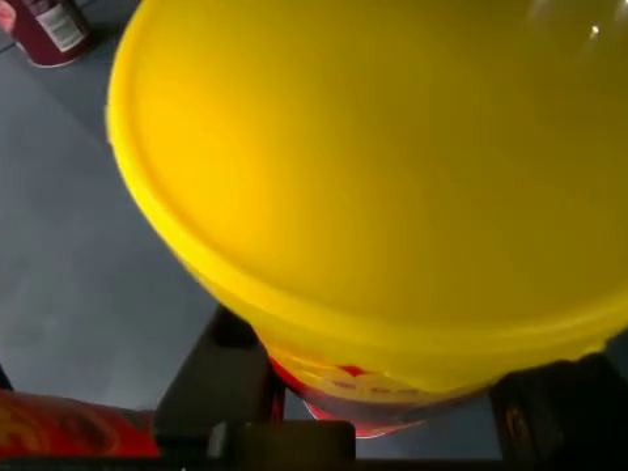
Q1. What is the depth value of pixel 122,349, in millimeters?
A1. 260 mm

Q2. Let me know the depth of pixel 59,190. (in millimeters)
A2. 336 mm

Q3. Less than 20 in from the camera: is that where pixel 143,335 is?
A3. yep

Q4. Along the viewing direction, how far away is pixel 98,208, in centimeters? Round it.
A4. 32 cm

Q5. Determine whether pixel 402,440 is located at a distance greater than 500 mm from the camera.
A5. nope

